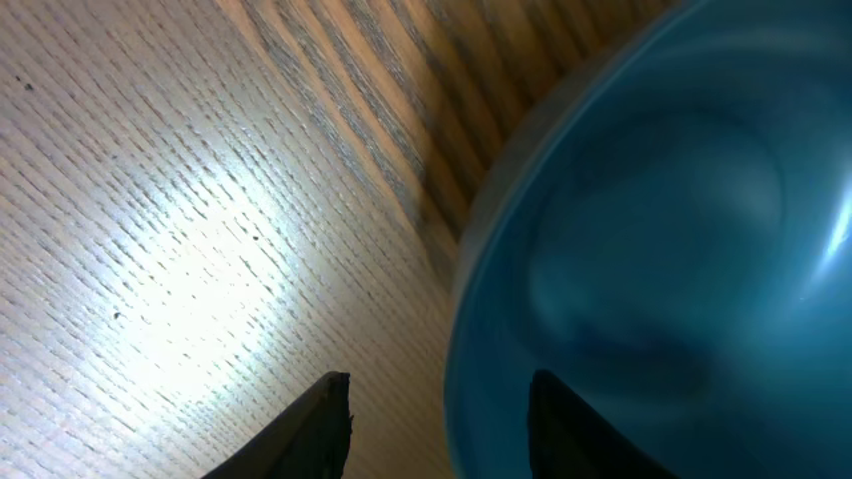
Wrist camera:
In which lateral direction, left or right, does the light blue cup sit relative to the gripper?
=> right
How far forward, along the gripper's axis, is the light blue cup from the tips of the jaws in mm? Just the number.
=> 61
